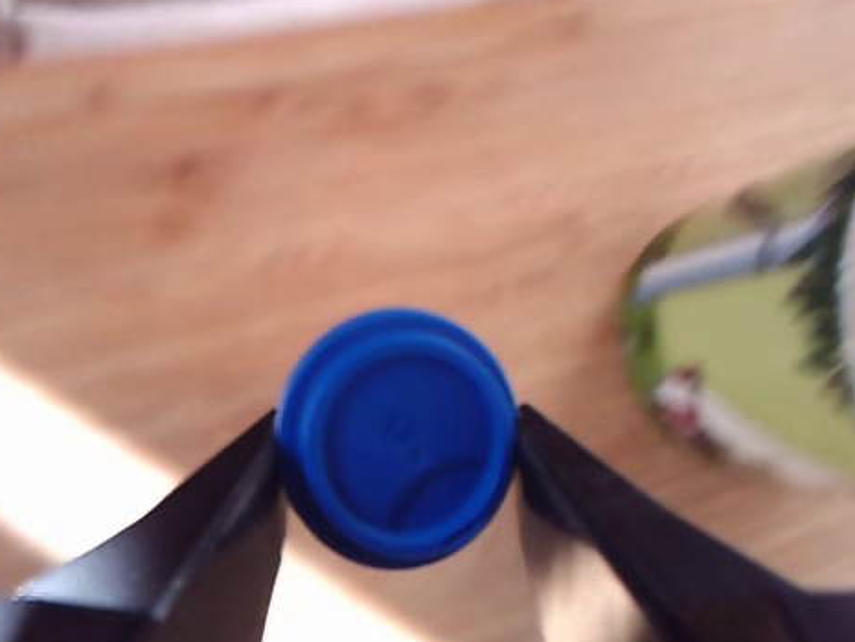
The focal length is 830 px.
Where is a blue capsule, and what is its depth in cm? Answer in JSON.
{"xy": [396, 436], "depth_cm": 11.3}
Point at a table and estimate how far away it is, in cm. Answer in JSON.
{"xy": [320, 188], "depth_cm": 20.6}
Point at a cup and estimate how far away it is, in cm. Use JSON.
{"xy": [808, 344], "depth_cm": 16.0}
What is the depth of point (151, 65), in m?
0.198
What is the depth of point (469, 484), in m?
0.111
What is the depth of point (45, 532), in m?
0.180
